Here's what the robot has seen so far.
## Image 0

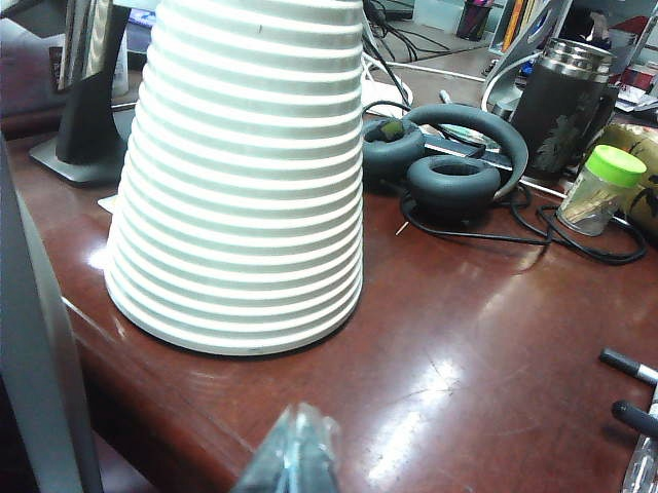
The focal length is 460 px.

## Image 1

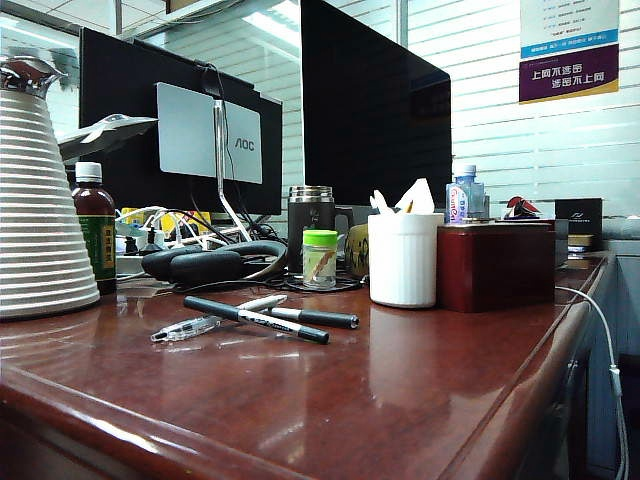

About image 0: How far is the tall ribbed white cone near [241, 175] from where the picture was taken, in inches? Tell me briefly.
8.4 inches.
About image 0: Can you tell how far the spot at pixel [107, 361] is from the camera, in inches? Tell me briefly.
9.5 inches or so.
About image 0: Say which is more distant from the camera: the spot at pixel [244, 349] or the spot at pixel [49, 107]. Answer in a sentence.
The spot at pixel [49, 107] is further away.
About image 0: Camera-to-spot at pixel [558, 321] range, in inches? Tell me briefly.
13.5 inches.
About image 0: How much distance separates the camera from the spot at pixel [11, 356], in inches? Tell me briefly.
Roughly 5.7 inches from the viewpoint.
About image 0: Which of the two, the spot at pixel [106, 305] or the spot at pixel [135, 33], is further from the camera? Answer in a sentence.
I'd go with the spot at pixel [135, 33].
